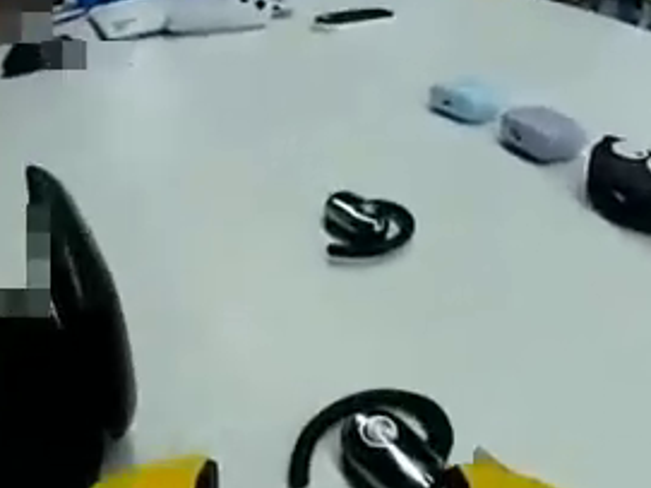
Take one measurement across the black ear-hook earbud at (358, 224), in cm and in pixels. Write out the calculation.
Real span ≈ 3.9 cm
Edges: (325, 224), (414, 224)
Span in the image = 414 − 325 = 89 px
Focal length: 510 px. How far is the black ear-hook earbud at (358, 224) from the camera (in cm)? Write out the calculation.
Depth = focal length × real span / span in the image = 510 × 3.9 / 89 = 22.3 cm
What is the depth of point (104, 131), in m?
0.325
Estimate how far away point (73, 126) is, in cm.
33.6
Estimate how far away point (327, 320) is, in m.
0.182
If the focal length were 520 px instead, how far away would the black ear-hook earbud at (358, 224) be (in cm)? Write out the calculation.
Depth = focal length × real span / span in the image = 520 × 3.9 / 89 = 22.8 cm
